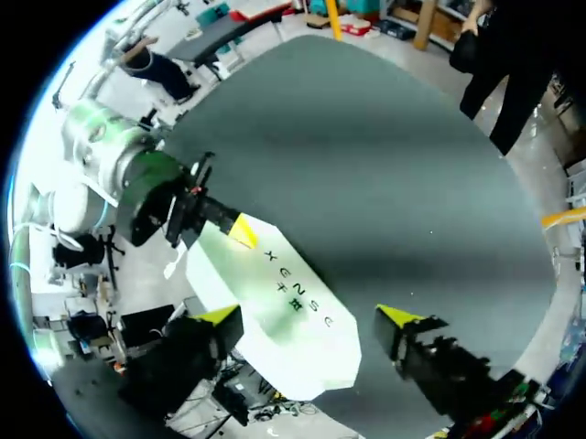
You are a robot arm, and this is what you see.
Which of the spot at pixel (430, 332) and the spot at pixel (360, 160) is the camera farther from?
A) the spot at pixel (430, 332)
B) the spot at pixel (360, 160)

B

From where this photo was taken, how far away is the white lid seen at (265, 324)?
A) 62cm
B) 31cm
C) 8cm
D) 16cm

D

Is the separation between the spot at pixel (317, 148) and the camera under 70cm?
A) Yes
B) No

A

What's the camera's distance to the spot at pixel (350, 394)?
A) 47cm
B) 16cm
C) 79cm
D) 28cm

D

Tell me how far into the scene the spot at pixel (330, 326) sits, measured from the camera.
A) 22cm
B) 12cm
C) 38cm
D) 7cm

A

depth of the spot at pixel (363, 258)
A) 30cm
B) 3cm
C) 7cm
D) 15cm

A

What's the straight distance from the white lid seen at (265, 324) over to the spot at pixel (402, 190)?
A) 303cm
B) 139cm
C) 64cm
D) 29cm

D

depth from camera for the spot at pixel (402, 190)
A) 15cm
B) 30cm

B

